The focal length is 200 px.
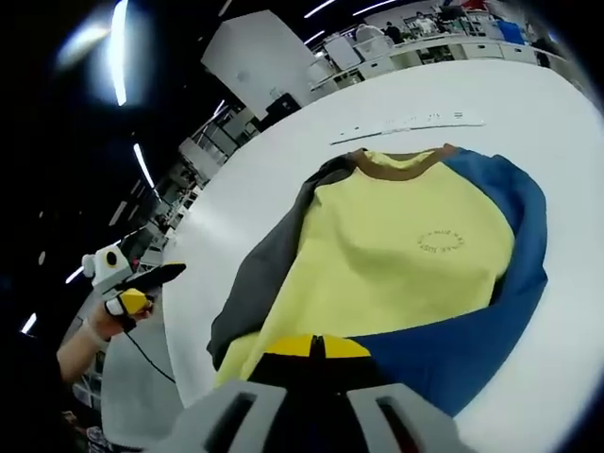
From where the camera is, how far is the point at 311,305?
0.163 metres

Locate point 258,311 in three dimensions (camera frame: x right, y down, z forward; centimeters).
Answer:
(-5.2, 6.7, 17.2)

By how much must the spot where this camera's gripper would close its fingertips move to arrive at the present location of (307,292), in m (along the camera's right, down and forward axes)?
(-0.017, -0.009, 0.046)

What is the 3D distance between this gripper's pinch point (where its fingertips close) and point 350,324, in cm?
1.6

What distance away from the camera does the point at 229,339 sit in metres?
0.157

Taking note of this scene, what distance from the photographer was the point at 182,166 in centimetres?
430.9

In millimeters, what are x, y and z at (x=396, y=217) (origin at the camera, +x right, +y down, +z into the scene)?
(71, -20, 160)

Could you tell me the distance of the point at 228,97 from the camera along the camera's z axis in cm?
240.6

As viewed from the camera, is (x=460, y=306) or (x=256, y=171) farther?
(x=256, y=171)

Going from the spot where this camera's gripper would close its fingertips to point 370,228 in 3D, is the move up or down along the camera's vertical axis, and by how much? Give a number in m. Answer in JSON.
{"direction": "up", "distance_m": 0.066}

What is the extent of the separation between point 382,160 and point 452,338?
19.9cm

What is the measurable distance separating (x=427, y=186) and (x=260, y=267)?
19.5 cm

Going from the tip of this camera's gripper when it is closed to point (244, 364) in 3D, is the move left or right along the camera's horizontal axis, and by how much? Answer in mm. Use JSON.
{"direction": "left", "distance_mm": 69}

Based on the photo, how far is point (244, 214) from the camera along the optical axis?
406mm

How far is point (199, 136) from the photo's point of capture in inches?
166.72

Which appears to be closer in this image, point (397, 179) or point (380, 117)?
point (397, 179)

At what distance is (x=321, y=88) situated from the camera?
2.020m

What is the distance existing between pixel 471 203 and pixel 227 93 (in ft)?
11.715

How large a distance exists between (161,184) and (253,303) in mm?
6006

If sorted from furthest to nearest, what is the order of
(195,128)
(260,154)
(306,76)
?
(195,128), (306,76), (260,154)

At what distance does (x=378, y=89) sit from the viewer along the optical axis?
459 millimetres

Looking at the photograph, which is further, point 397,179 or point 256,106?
point 256,106

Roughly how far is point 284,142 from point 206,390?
0.681m

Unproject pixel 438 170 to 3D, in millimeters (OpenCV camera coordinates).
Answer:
(121, -68, 158)

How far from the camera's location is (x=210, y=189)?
43.73 inches

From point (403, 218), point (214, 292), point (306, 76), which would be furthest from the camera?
point (306, 76)

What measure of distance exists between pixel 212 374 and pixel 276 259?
174mm
